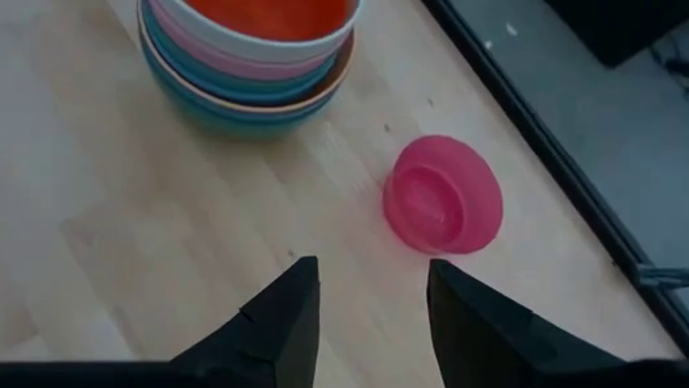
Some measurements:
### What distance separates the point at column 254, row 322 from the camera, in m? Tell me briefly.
It's about 0.069 metres away.

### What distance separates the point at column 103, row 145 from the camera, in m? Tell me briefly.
It's about 0.352 metres away.

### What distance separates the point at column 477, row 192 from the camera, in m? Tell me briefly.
It's about 0.439 metres away.

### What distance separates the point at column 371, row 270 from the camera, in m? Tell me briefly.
It's about 0.398 metres away.

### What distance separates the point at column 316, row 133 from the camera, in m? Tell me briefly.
It's about 0.427 metres away.

